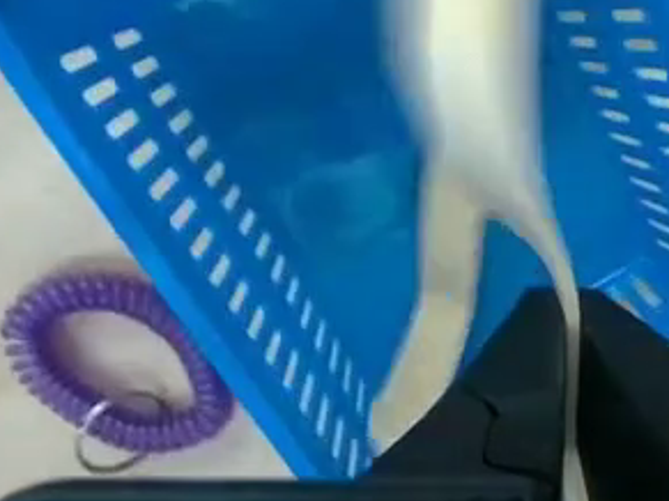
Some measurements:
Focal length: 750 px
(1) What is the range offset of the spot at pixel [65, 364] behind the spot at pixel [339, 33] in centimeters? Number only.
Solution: 3.0
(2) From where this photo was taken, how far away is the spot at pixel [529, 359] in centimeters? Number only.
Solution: 7.7
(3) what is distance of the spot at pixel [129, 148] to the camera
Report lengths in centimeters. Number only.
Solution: 15.4
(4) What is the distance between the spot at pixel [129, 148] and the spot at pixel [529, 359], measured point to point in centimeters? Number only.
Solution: 10.2
